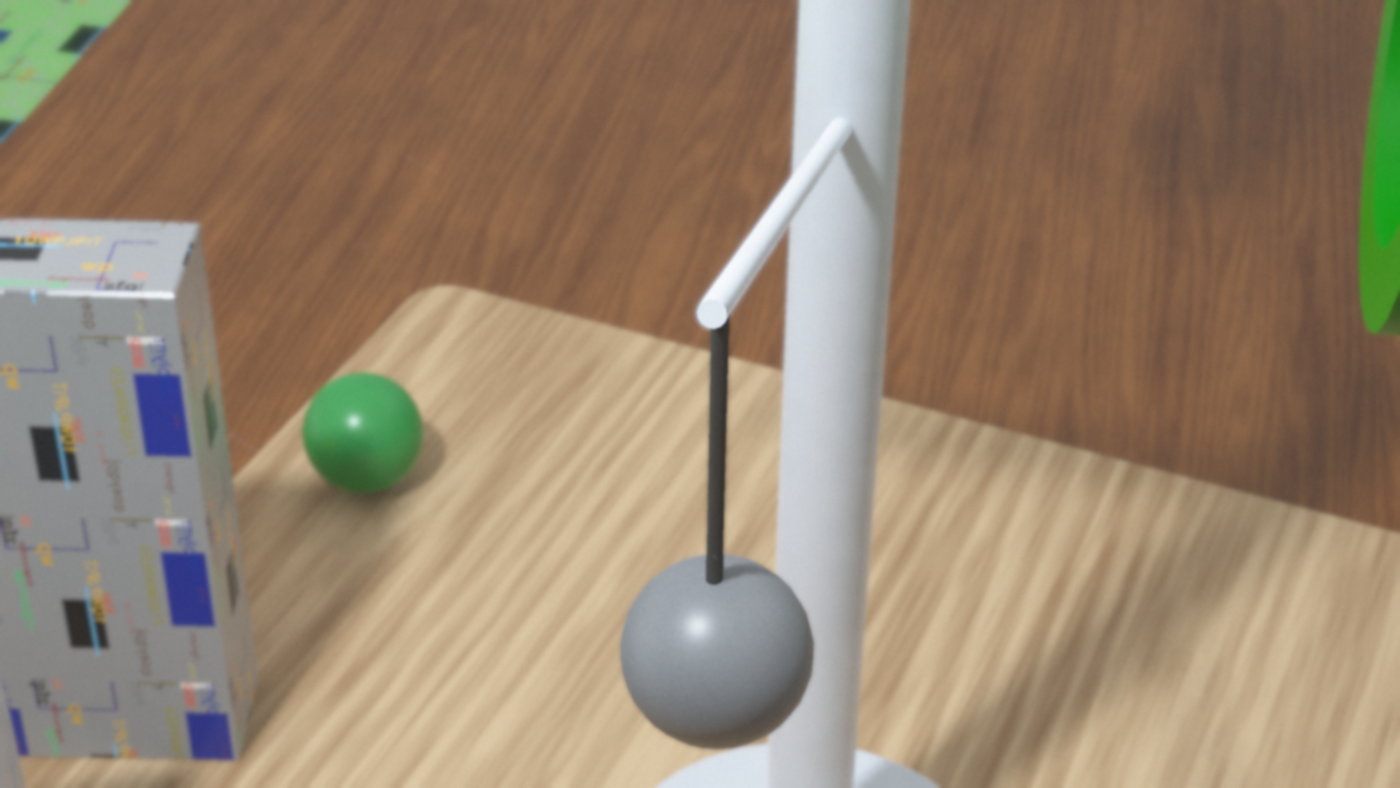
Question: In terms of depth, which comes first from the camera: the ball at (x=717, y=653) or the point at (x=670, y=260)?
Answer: Going with the ball at (x=717, y=653).

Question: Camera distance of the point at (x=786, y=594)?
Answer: Roughly 44.3 cm from the viewpoint.

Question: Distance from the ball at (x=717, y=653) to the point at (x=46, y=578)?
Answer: 36.1 cm or so.

